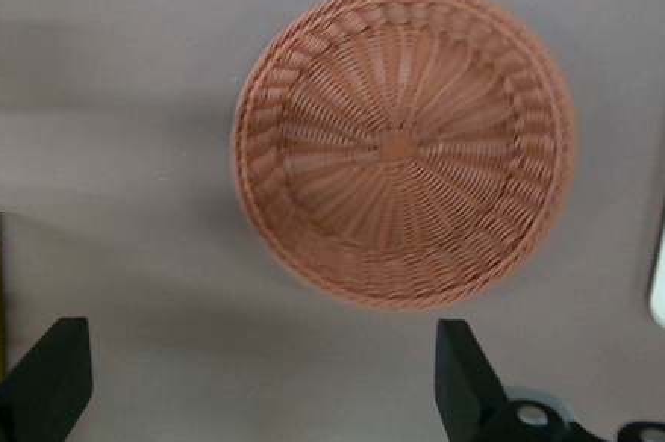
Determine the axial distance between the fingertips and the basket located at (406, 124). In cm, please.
38.0 cm
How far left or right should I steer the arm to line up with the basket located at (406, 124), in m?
right: 0.101 m
